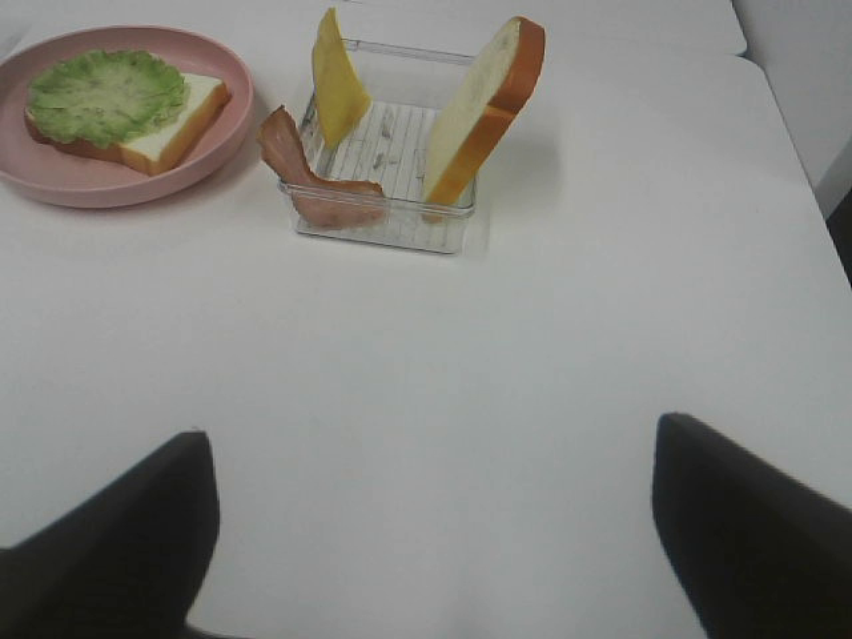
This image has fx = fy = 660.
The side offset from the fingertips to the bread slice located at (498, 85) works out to 5.2 centimeters right.
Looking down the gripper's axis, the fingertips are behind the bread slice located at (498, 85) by 33.2 centimeters.
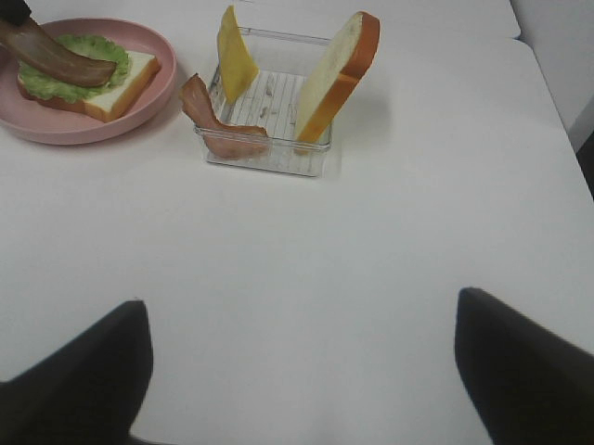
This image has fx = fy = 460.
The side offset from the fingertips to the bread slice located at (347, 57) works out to 5.2 centimeters right.
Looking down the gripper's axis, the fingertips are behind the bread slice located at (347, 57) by 33.6 centimeters.
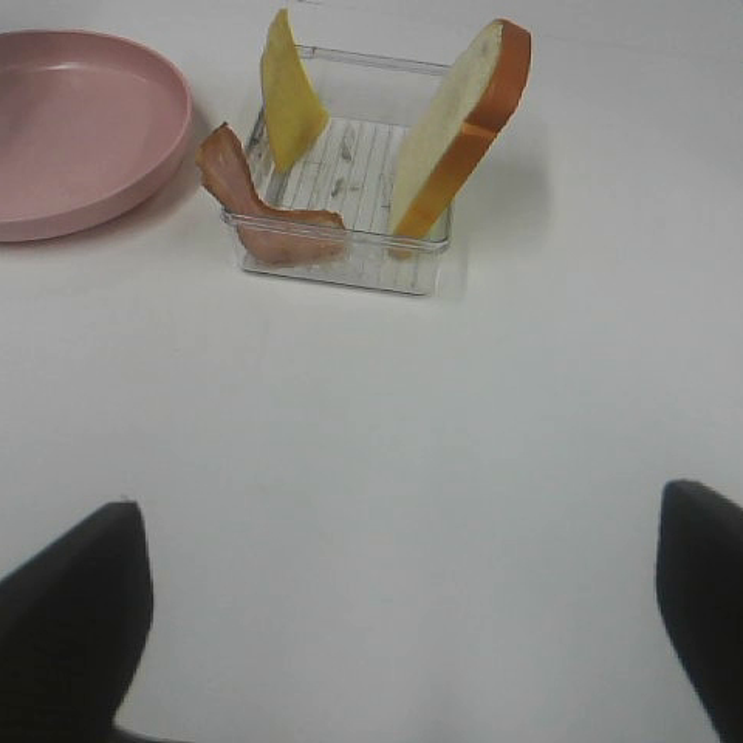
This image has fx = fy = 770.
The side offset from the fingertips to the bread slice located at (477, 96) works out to 5.2 centimeters right.
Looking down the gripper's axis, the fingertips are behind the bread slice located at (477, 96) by 33.5 centimeters.
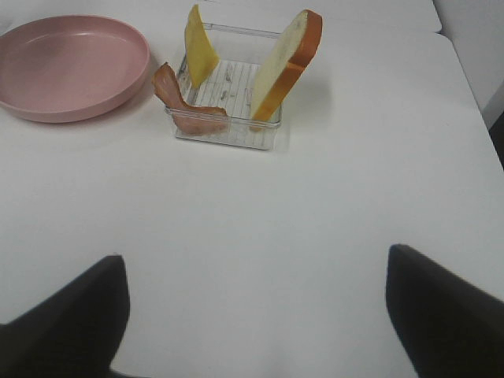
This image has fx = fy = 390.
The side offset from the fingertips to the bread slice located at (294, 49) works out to 5.2 centimeters right.
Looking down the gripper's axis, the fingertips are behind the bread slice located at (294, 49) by 33.5 centimeters.
